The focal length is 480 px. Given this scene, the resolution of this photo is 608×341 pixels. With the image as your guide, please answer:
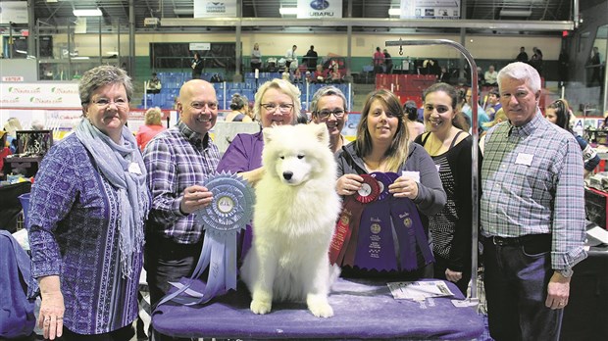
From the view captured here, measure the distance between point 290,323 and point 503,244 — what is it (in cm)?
115

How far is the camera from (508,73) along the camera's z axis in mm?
2295

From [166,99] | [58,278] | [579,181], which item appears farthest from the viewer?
[166,99]

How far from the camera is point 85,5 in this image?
1941 centimetres

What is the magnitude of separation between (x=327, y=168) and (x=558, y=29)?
774 inches

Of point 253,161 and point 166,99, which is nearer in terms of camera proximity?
point 253,161

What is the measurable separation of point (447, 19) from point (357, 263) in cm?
1700

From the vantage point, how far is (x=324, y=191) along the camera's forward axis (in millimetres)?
1929

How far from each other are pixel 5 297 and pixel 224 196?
204cm

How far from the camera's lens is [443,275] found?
9.10ft

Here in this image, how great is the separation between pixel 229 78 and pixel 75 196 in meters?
16.7

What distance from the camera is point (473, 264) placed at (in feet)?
7.06

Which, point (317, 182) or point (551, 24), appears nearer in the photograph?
point (317, 182)

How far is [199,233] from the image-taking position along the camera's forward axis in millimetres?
2338

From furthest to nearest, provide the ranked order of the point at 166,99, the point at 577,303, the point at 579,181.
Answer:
the point at 166,99 > the point at 577,303 > the point at 579,181

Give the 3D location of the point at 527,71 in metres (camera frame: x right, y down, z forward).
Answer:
(1.07, -0.48, 2.28)

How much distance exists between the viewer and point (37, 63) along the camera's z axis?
1591cm

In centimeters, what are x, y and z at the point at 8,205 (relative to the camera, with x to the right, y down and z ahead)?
(-286, 34, 461)

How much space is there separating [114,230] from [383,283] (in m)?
1.28

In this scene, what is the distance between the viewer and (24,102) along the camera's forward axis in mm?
13180

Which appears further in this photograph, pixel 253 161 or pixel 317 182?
pixel 253 161

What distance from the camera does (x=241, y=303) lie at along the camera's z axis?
6.76ft

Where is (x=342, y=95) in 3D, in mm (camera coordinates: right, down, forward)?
(240, -466, 2959)
